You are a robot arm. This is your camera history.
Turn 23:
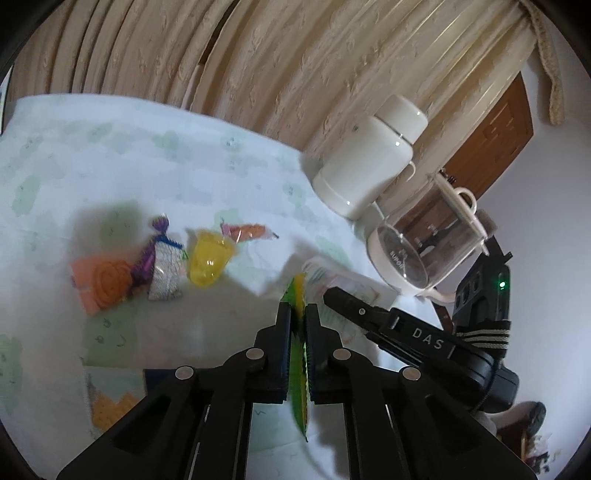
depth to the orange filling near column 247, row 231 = 9.7 inches
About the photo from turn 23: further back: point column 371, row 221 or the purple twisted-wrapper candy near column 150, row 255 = Point column 371, row 221
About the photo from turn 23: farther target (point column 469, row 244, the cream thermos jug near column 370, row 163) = The cream thermos jug near column 370, row 163
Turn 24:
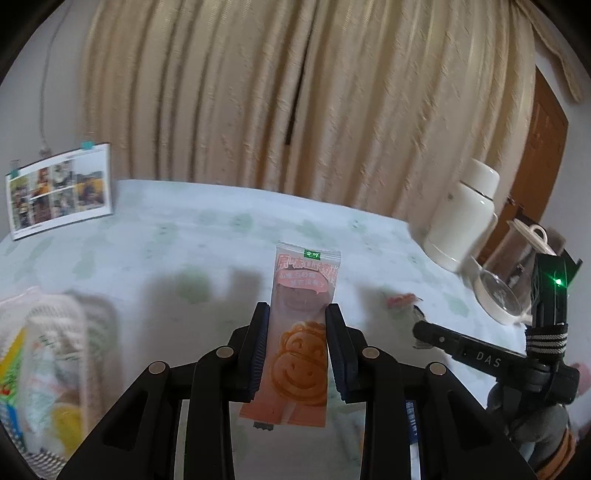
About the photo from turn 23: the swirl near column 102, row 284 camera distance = 4.9 inches
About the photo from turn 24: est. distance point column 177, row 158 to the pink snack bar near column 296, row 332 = 35.1 inches
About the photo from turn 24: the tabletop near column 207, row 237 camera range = 13.6 inches
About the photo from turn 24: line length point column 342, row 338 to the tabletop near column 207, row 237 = 12.1 inches
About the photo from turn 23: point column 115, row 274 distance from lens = 5.3 inches
